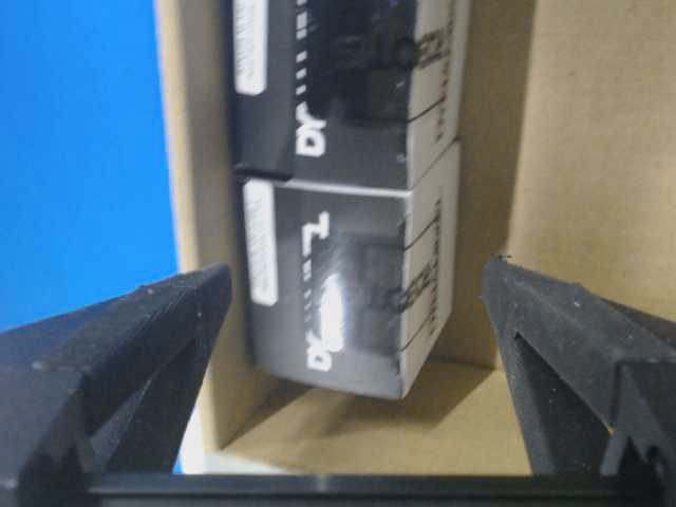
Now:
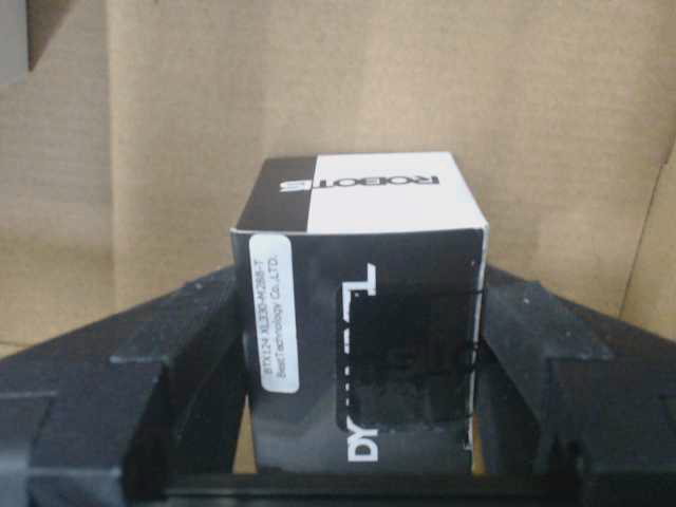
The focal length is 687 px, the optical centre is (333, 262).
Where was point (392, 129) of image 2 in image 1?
out of view
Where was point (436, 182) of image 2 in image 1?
out of view
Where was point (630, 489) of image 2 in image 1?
on the gripper
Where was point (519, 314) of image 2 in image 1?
on the gripper
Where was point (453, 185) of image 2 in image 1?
out of view
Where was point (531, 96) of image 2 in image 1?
out of view
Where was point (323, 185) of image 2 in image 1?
out of view
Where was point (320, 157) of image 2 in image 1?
out of view
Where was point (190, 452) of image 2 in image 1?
on the gripper
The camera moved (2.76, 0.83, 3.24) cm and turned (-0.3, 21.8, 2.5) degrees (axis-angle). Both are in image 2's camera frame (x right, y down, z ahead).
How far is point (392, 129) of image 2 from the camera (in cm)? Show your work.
In image 1: out of view, so can't triangulate
Depth by eye ≈ 16.8 cm
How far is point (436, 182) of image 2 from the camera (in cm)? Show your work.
In image 1: out of view, so can't triangulate
Depth by eye ≈ 14.5 cm
